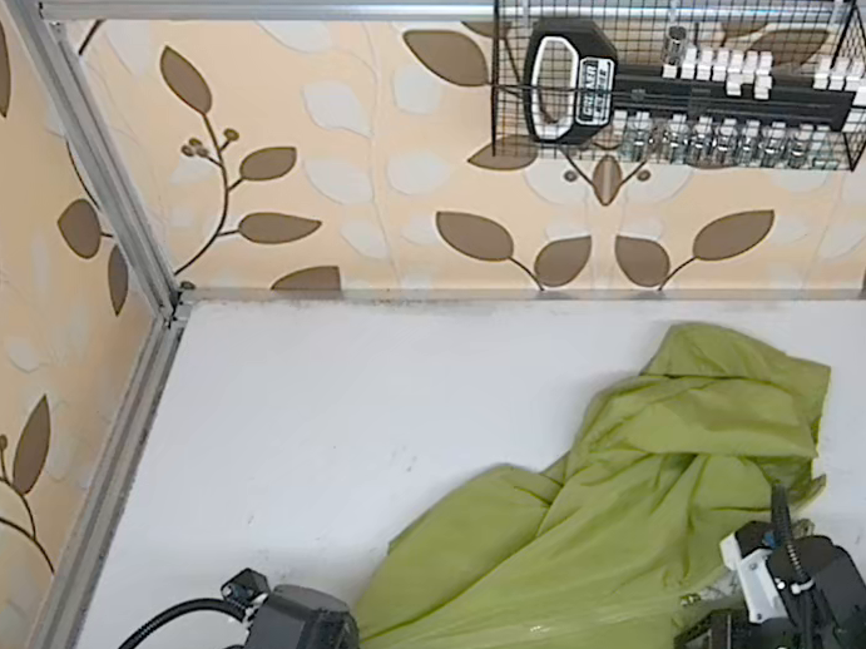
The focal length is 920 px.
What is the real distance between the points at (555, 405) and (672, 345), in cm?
16.0
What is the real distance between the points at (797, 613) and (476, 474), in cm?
42.2
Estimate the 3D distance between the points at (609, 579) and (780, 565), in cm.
20.8
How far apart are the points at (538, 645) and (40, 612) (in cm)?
55.2
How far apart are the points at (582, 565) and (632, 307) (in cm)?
44.8
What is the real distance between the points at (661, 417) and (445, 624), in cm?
30.7
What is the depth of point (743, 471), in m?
0.989
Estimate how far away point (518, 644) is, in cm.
87.8
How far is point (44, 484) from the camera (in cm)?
99.7
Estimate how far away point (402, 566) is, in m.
0.899
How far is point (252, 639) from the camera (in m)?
0.628
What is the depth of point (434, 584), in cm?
88.7
